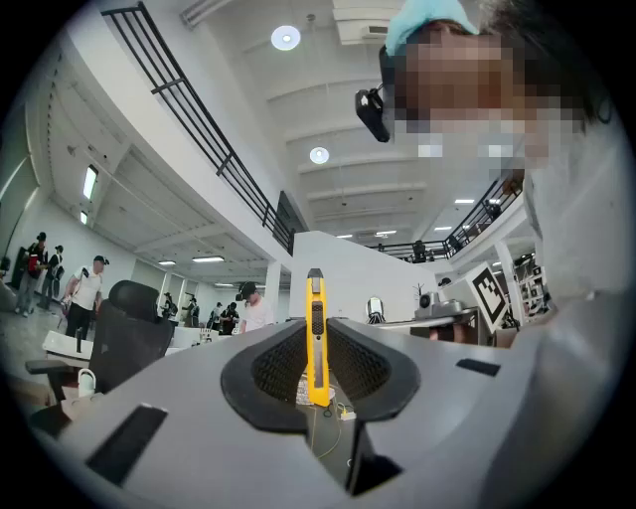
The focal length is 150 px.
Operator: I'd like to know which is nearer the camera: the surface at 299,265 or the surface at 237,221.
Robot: the surface at 237,221
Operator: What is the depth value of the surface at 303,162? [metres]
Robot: 4.58 meters
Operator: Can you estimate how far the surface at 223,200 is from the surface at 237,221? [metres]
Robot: 0.40 meters
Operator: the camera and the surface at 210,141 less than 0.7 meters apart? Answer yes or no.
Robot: no
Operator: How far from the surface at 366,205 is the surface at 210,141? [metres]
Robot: 5.84 meters
